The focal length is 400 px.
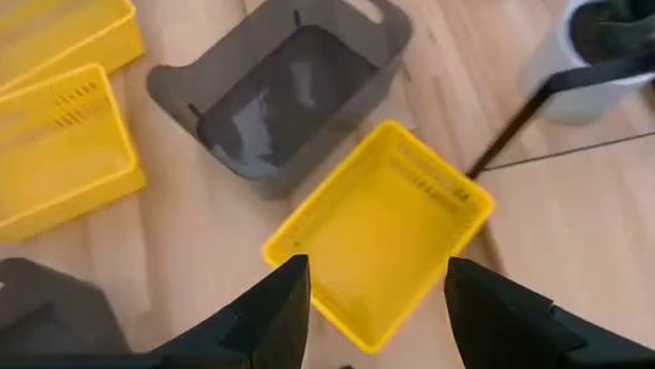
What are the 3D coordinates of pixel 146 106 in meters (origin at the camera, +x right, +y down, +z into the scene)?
(-0.182, -0.079, 0.413)

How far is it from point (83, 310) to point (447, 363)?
313 mm

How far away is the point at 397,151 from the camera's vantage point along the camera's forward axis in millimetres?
347

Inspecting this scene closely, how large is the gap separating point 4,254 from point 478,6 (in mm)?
532

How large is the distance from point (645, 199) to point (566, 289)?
0.115m

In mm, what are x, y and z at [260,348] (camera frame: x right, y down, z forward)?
(-10, 25, 60)

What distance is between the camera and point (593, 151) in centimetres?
34.3

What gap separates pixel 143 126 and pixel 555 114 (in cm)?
40.7

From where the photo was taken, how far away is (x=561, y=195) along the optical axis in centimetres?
33.2

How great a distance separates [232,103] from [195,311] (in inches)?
7.95

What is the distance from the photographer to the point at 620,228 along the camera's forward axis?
32.4 centimetres

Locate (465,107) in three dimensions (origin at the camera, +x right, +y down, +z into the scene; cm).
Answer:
(14.1, -7.8, 40.2)

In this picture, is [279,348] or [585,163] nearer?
[279,348]

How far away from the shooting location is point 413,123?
1.299ft

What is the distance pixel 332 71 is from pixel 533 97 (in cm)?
23.8

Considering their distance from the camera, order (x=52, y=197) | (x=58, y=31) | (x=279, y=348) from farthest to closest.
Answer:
1. (x=58, y=31)
2. (x=52, y=197)
3. (x=279, y=348)

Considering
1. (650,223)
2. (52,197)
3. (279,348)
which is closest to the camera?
(279,348)

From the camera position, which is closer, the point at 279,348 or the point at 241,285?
the point at 279,348

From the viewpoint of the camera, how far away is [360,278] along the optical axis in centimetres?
34.4

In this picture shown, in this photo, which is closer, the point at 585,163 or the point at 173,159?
the point at 585,163

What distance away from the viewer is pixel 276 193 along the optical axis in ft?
1.149

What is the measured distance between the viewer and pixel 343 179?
0.332 metres

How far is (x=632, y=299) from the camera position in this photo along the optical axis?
11.99 inches
